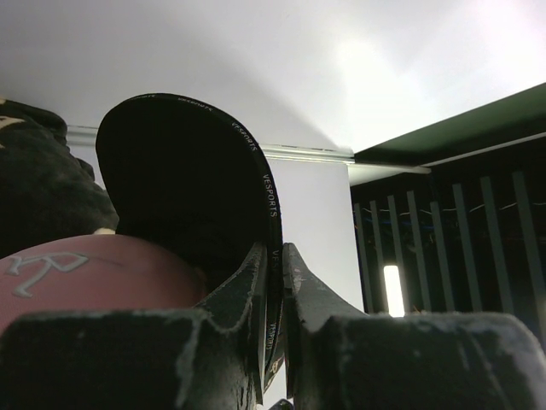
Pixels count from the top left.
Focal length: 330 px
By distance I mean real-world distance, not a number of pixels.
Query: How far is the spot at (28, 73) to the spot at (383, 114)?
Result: 59.8cm
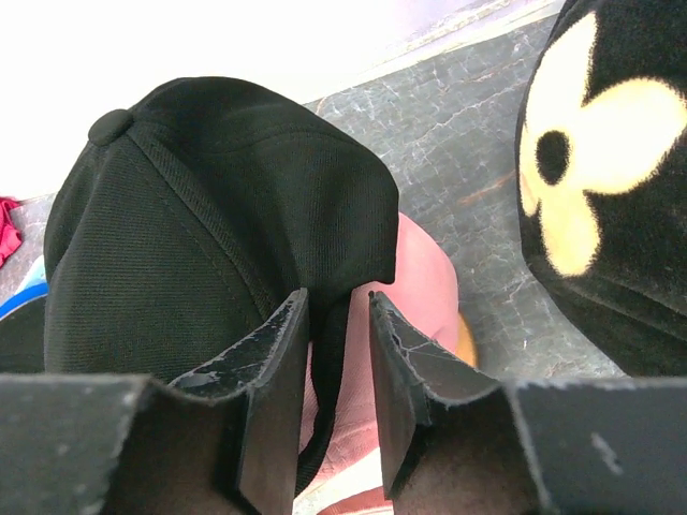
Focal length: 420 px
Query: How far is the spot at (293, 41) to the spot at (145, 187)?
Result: 33.1cm
